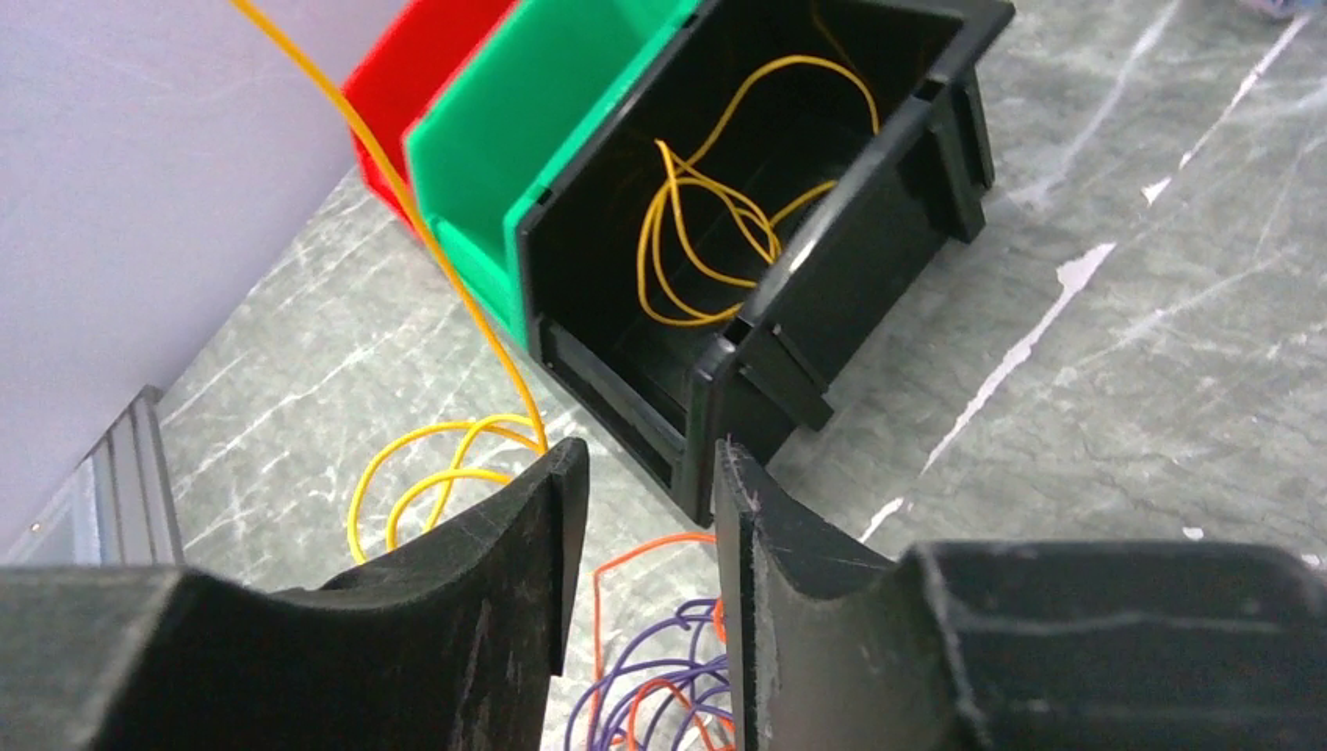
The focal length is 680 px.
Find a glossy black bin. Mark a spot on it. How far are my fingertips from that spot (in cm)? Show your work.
Where the fingertips would meet: pixel (649, 457), depth ≈ 14.9 cm
Glossy black bin: pixel (798, 116), depth ≈ 30.8 cm
Ahead = object depth - fingertip depth = 30.8 - 14.9 = 15.9 cm
Right of the fingertips ≈ 6.2 cm
Down from the fingertips ≈ -13.5 cm
Straight-line distance = √(ahead² + right² + down²) = √(15.9² + 6.2² + (-13.5)²) = 21.8 cm
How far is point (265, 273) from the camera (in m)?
0.549
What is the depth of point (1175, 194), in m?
0.227
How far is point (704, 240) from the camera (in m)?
0.308
